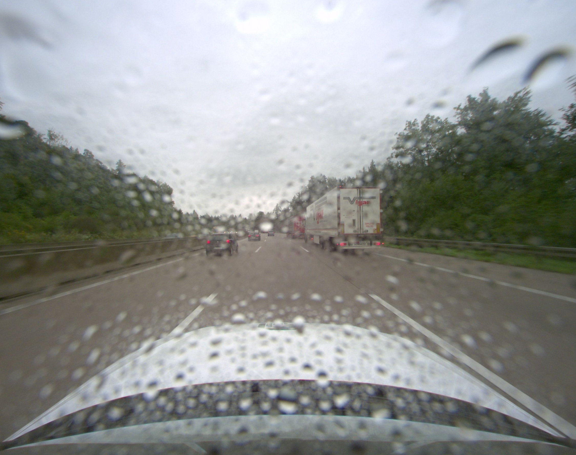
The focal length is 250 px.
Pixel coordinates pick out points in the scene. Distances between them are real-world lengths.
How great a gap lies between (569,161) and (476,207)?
13.3 m

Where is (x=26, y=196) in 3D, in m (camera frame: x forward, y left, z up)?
(52.45, 58.49, 6.80)

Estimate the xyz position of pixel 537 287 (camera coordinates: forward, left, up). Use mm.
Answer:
(6462, -6105, -1458)

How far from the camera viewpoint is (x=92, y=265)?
8681 mm

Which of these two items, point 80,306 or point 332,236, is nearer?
point 80,306

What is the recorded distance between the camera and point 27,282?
6.21m

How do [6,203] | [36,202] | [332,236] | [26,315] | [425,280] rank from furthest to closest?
[36,202], [6,203], [332,236], [425,280], [26,315]

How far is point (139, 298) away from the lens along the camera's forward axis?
5.63 m

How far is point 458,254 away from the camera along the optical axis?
13198mm

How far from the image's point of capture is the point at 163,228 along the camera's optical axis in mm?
67744

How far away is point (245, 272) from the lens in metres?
9.14

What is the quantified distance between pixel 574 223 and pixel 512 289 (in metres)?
8.69

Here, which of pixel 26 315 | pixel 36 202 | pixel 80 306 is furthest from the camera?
pixel 36 202

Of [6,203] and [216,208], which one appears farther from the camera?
[6,203]

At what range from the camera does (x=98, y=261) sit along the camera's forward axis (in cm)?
892

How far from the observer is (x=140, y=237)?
51502mm

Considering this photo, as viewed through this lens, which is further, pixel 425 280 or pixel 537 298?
pixel 425 280

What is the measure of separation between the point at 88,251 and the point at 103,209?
216 feet

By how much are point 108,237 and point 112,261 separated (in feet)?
131

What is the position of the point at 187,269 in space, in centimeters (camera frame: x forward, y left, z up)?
(993, 411, -170)

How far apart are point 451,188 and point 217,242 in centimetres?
2268

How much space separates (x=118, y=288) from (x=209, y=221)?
24.3ft

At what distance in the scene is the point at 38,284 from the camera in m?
6.40
